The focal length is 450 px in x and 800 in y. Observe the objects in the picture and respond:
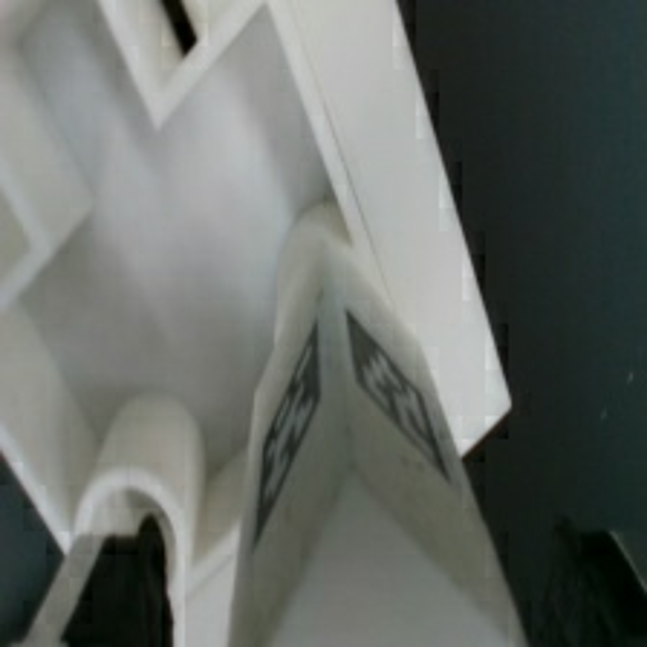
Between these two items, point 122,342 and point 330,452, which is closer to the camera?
point 330,452

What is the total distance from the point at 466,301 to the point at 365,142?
3.7cm

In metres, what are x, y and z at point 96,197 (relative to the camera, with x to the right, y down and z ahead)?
(-0.069, -0.020, 0.136)

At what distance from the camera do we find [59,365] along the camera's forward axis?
147 millimetres

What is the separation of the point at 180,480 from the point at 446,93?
104 millimetres

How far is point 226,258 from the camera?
143mm

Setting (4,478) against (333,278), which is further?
(4,478)

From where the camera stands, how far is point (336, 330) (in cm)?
8.0

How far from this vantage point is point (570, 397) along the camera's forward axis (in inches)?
6.56

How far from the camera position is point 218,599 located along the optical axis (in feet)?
0.462

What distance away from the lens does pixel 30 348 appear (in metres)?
0.139

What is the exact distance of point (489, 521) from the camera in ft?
0.579

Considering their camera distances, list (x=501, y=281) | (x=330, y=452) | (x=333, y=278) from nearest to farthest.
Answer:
1. (x=330, y=452)
2. (x=333, y=278)
3. (x=501, y=281)

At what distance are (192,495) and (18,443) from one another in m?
0.047

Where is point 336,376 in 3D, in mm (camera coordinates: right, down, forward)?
(1, 5, 70)

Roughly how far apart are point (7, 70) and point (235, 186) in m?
0.060

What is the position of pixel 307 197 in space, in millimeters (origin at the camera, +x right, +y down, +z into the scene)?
(-6, -21, 141)

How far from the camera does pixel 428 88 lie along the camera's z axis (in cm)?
13.8

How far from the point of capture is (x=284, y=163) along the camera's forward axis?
5.44 inches

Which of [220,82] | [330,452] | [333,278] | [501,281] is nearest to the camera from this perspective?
[330,452]

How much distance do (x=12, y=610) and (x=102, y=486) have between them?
76mm

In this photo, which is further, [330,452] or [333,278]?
[333,278]
